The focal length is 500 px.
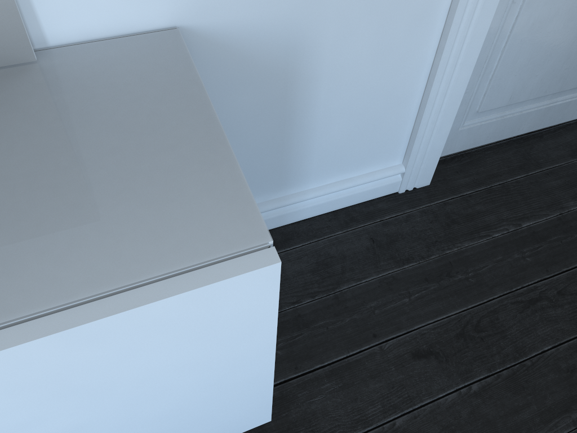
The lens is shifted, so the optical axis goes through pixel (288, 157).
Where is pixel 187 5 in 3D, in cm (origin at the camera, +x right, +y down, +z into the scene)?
(-19, -29, 94)

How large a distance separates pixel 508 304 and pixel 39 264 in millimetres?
8981

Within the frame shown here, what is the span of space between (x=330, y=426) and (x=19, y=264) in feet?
29.0

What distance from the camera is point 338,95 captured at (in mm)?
1258

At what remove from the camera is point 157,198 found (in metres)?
9.98

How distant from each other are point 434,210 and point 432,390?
57 centimetres

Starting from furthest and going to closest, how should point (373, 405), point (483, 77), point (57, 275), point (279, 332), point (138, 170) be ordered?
point (138, 170) → point (57, 275) → point (483, 77) → point (279, 332) → point (373, 405)

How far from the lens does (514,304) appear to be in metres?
1.38

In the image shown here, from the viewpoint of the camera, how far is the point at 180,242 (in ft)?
32.7

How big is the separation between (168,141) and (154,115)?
0.60 m

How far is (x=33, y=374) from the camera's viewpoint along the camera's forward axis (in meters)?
0.57

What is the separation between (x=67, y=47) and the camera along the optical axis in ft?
30.2

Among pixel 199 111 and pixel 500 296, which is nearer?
pixel 500 296

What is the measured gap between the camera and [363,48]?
3.87 ft

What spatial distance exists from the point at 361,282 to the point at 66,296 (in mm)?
8732

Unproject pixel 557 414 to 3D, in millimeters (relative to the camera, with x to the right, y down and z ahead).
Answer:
(643, 615, 1186)

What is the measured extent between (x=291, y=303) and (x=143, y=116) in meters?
9.23

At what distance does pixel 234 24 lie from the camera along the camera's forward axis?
100 centimetres

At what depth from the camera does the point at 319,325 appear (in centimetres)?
132

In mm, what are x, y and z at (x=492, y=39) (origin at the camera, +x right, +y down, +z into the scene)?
(579, -336, 1411)

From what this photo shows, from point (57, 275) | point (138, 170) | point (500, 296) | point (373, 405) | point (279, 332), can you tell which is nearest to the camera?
point (373, 405)

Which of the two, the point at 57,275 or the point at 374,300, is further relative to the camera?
the point at 57,275

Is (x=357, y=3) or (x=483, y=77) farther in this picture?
(x=483, y=77)
